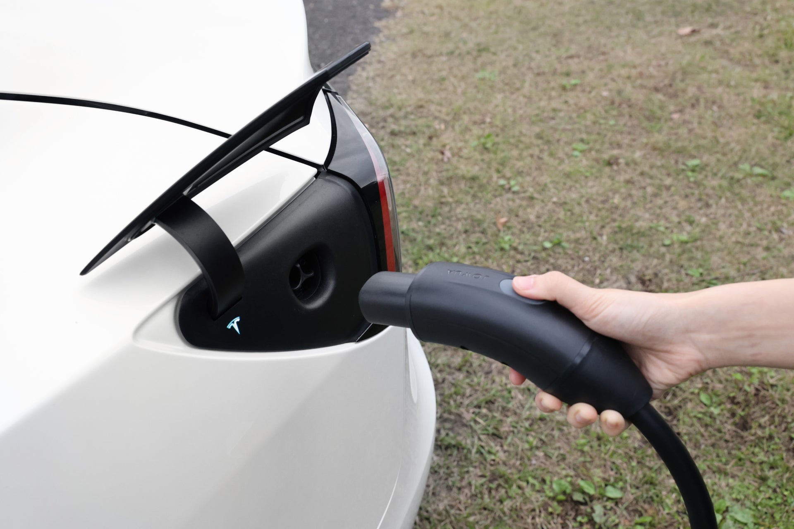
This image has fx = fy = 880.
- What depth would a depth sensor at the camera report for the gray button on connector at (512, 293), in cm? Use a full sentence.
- The gray button on connector at (512, 293) is at a depth of 61 centimetres.
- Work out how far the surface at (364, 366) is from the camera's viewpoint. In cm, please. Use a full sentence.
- Along the camera's viewing axis, the surface at (364, 366) is 68 centimetres out.
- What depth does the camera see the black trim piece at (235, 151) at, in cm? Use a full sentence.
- The picture puts the black trim piece at (235, 151) at a depth of 55 centimetres.
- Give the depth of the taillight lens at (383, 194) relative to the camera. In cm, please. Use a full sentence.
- The taillight lens at (383, 194) lies at roughly 68 centimetres from the camera.
